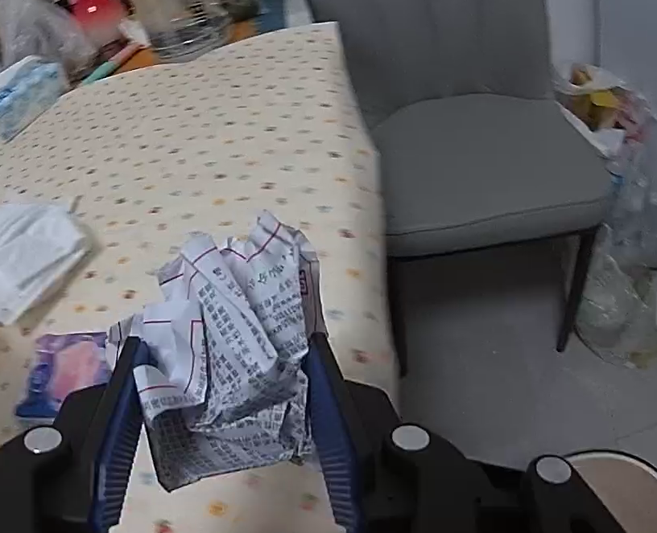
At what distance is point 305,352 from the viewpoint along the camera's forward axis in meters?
0.118

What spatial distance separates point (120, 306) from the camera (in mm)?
296

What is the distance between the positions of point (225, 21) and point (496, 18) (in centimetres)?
56.9

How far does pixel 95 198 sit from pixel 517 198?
61.3 centimetres

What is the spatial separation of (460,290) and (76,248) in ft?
3.294

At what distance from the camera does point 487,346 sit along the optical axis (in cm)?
106.7

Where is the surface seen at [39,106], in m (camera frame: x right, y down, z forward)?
(-0.408, -0.228, 0.593)

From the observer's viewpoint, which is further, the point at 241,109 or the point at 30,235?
the point at 241,109

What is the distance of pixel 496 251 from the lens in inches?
48.66

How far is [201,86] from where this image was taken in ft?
1.731

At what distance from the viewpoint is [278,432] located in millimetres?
113

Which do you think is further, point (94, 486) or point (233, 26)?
point (233, 26)

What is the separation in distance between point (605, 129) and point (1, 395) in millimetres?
1173

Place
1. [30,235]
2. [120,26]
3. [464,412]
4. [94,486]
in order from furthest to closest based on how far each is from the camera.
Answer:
[464,412], [120,26], [30,235], [94,486]

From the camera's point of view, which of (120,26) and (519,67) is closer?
(120,26)

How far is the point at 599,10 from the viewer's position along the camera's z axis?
0.987 meters

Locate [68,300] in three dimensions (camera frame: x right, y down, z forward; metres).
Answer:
(-0.177, 0.026, 0.308)

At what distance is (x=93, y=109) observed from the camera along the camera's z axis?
0.558 m

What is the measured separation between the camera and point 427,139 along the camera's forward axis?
89.1 centimetres

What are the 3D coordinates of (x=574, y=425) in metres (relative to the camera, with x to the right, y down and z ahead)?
(0.515, 0.327, 0.888)

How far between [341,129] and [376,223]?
0.359ft

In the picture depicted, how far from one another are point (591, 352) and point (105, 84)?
1083 mm

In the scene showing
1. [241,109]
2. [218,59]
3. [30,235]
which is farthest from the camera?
[218,59]
